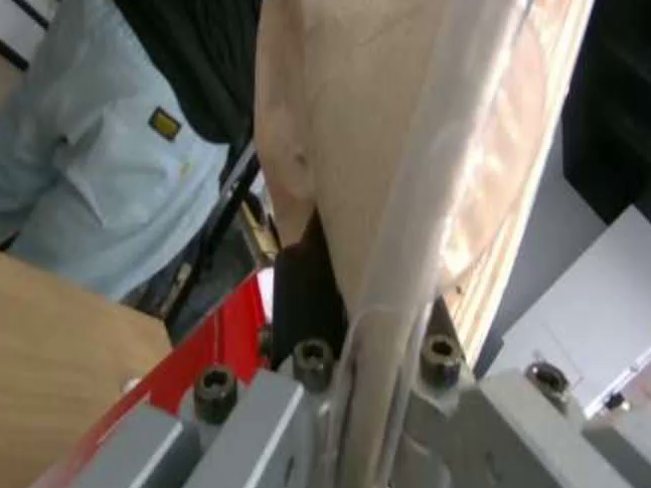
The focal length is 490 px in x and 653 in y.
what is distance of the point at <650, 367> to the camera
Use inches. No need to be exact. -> 188 inches
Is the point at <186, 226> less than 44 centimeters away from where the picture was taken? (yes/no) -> no
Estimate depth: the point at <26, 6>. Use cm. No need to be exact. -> 217 centimeters
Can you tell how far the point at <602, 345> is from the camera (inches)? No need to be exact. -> 187 inches
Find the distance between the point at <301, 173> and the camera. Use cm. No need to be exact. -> 14 centimeters
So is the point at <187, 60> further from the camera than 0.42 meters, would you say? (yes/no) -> yes
